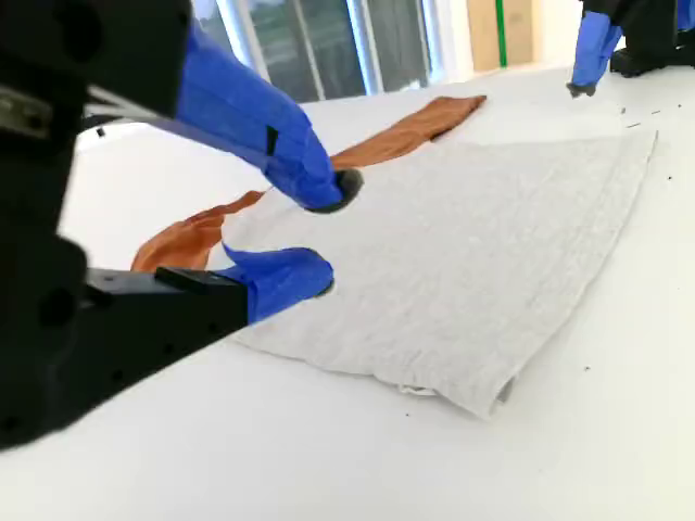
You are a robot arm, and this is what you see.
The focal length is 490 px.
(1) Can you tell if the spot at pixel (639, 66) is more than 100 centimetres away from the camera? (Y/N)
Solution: N.
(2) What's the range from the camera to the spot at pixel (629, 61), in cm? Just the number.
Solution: 46.0
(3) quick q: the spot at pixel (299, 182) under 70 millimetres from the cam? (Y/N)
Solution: N.
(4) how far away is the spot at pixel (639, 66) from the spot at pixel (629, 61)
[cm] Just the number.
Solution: 1.0
